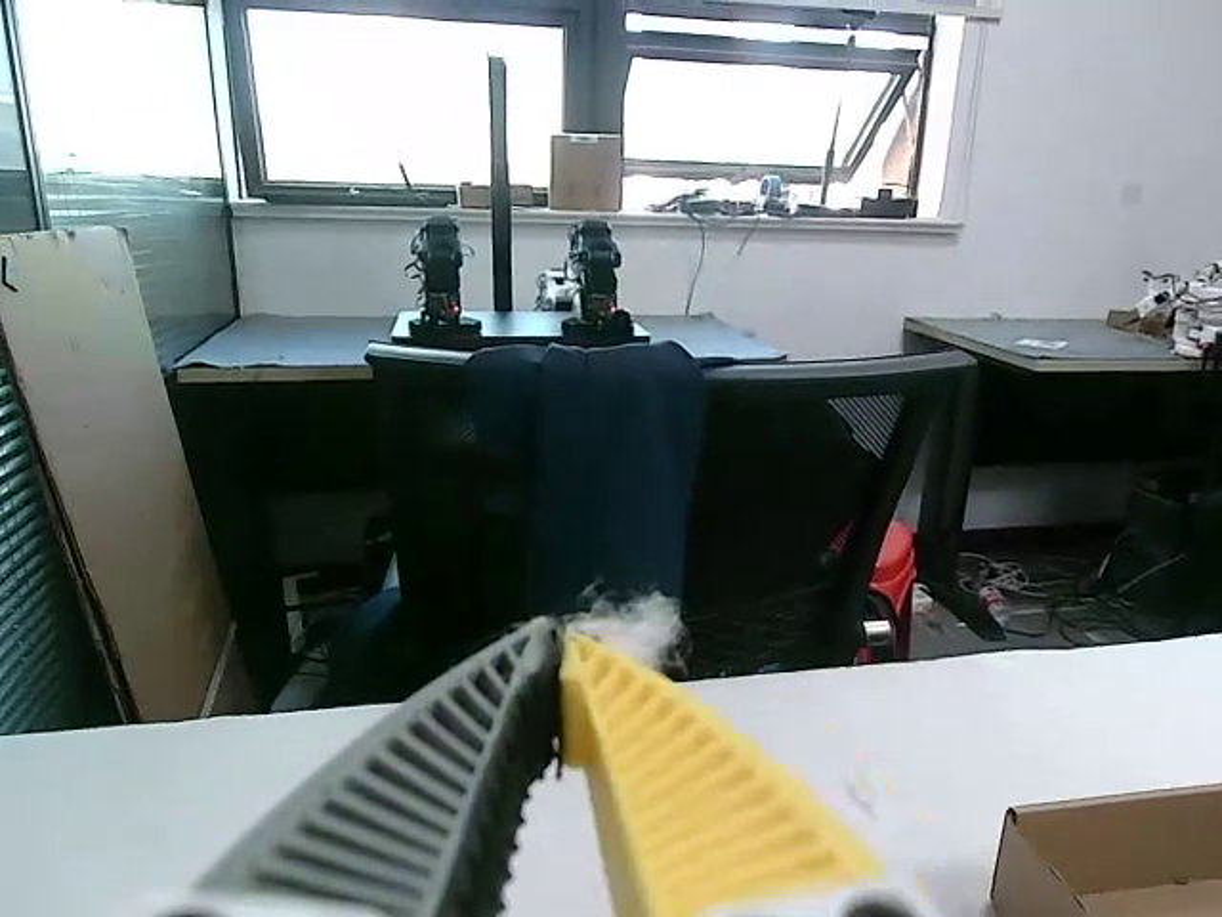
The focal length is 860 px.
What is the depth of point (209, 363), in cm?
139.7
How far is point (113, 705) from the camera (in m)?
1.00
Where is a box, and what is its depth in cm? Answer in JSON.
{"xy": [587, 161], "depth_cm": 173.4}
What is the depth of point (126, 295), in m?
1.19
